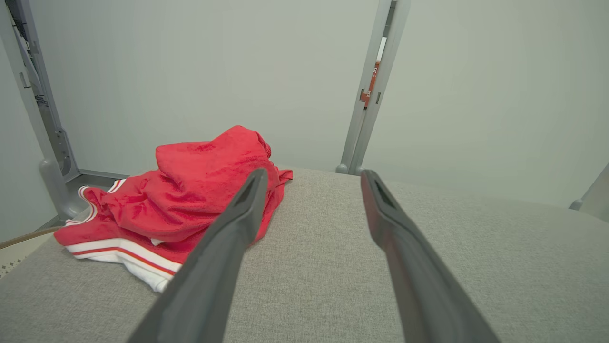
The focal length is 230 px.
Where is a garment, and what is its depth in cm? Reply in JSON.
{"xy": [155, 212], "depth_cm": 24.4}
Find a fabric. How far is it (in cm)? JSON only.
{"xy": [523, 250], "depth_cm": 34.3}
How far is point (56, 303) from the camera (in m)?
0.198
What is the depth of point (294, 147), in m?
0.778
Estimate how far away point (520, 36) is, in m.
0.609
